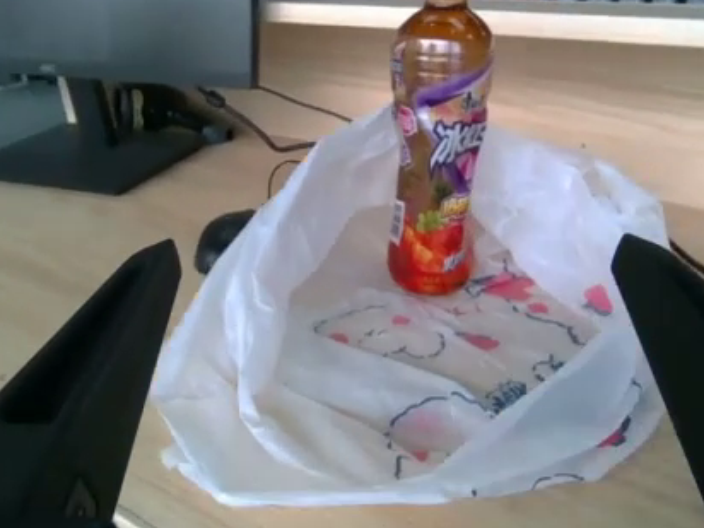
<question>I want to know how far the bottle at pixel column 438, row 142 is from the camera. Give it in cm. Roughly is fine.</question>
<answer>36 cm</answer>
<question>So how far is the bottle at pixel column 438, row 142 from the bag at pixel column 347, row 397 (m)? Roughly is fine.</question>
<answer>0.17 m</answer>
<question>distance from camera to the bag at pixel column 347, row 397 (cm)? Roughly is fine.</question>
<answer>33 cm</answer>
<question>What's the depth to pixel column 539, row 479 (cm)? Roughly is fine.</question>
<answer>25 cm</answer>
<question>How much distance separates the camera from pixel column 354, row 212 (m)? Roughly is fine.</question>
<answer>0.48 m</answer>
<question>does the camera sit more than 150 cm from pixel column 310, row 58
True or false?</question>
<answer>False</answer>
